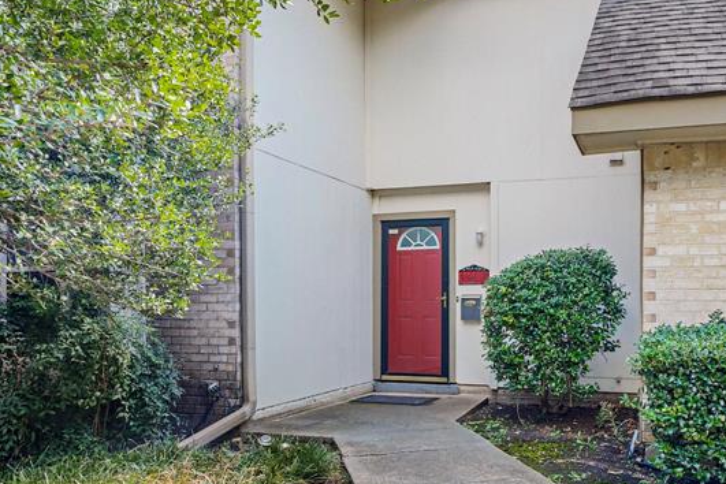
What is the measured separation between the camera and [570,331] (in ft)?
21.3

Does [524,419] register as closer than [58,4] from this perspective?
No

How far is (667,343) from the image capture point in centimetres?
383

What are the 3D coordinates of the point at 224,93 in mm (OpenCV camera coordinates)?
(-951, -1043, 4878)

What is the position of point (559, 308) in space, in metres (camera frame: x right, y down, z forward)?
(2.15, 0.73, 6.54)

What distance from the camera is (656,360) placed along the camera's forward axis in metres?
3.74

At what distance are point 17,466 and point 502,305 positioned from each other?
4707 millimetres

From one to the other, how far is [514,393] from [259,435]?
317 centimetres

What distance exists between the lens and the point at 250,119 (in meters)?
7.12

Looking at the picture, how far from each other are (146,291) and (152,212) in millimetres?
637

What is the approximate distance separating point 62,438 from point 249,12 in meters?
4.04

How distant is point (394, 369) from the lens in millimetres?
9299

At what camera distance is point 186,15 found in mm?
4562

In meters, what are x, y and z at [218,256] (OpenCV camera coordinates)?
(-1.44, 0.18, 6.80)

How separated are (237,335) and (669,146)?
4.69 m

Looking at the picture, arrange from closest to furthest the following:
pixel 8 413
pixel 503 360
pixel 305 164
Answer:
pixel 8 413, pixel 503 360, pixel 305 164

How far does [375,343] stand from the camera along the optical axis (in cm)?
942

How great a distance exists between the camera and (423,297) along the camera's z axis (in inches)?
363

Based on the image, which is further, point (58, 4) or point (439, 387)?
point (439, 387)

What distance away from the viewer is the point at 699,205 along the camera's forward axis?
5.12 meters

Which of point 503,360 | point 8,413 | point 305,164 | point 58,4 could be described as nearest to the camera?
point 58,4

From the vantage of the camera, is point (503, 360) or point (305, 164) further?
point (305, 164)

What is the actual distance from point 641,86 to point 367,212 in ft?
16.8
